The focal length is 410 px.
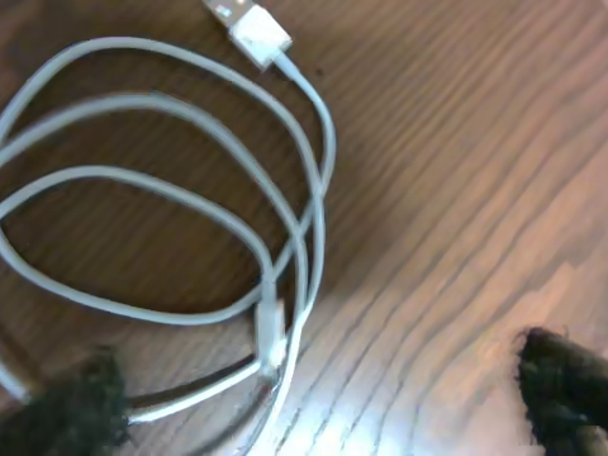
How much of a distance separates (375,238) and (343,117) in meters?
0.041

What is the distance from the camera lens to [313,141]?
0.435 ft

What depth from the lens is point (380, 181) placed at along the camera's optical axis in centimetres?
13.6

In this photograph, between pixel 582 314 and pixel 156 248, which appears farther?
pixel 582 314

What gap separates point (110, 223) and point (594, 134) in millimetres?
175

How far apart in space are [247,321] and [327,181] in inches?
1.98

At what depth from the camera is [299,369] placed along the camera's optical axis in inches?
5.08

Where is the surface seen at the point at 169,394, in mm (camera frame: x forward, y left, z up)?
(121, 40, -49)

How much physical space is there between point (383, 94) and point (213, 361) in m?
0.101

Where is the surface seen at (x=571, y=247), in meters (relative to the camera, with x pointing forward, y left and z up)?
(0.151, -0.100, -0.007)

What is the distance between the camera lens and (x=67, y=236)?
0.384 ft

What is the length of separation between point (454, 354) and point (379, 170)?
0.222 feet

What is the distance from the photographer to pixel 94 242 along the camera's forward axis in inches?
4.66

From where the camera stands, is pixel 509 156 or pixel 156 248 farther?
pixel 509 156

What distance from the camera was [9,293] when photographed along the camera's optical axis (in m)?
0.113

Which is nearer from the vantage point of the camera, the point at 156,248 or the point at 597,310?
the point at 156,248

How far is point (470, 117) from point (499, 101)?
14 mm

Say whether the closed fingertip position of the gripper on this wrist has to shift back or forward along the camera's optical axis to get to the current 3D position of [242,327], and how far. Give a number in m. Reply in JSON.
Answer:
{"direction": "forward", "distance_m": 0.031}

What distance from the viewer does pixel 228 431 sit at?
12.4 centimetres

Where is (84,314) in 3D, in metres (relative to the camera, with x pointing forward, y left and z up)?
(0.117, 0.062, -0.025)

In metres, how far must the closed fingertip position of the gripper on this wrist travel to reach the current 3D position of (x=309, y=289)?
0.039

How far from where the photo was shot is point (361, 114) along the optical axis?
0.443ft

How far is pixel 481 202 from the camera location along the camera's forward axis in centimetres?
14.4

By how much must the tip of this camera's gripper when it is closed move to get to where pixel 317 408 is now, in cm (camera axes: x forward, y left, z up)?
(3.5, -0.3, -2.3)

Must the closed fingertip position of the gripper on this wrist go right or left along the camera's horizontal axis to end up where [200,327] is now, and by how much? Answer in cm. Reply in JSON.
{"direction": "left", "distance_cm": 3.2}
